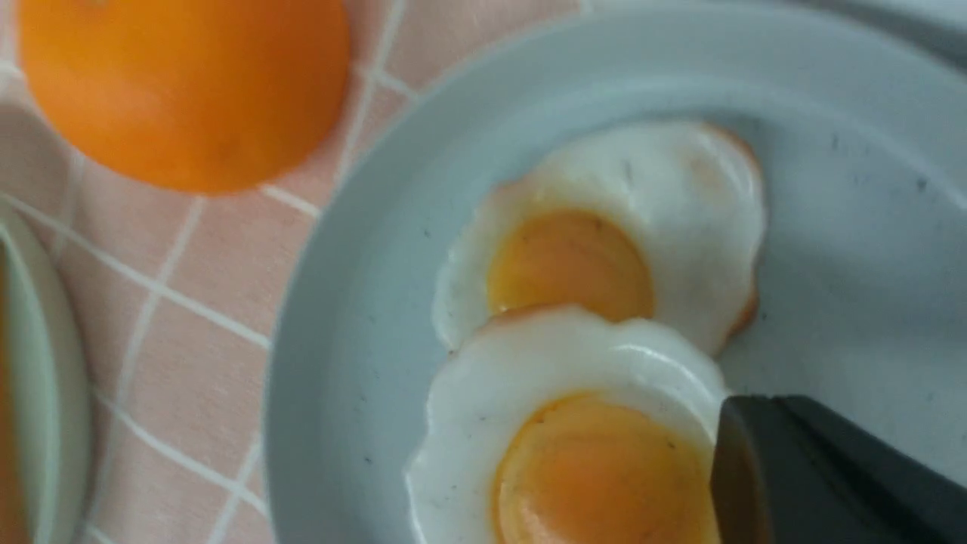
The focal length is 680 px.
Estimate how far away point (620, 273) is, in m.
0.156
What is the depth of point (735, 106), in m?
0.156
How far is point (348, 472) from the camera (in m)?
0.183
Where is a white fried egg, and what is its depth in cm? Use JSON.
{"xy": [622, 233], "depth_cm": 16.0}
